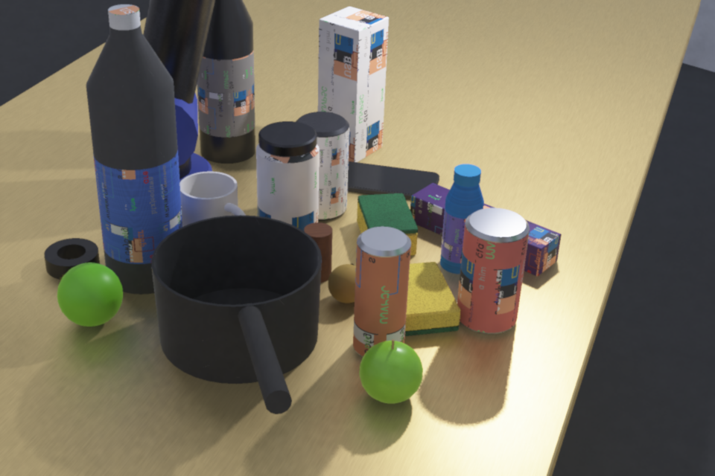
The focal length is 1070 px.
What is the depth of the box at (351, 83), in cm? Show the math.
True span ~ 9.0 cm
Edge pixels: (318, 82), (384, 85)
Span in pixels = sqrt((384 - 318)**2 + (85 - 82)**2) = 66 px
Depth = focal length * true span / span in pixels = 1070 * 9.0 / 66 = 145.9 cm
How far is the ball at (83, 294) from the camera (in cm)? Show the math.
True span ~ 6.5 cm
Edge pixels: (57, 294), (122, 294)
Span in pixels = 122 - 57 = 65 px
Depth = focal length * true span / span in pixels = 1070 * 6.5 / 65 = 107.0 cm
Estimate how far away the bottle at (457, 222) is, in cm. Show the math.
True span ~ 13.0 cm
Edge pixels: (444, 269), (475, 165)
Span in pixels = sqrt((475 - 444)**2 + (269 - 165)**2) = 109 px
Depth = focal length * true span / span in pixels = 1070 * 13.0 / 109 = 127.6 cm
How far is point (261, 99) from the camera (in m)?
1.631
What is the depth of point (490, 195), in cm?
139.5
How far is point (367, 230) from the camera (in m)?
1.050
